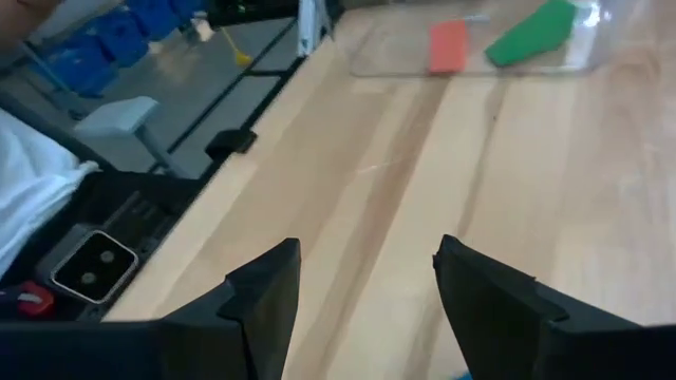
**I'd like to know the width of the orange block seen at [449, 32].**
0.031 metres

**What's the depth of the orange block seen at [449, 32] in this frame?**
0.297 metres

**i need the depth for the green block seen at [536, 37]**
0.280 metres

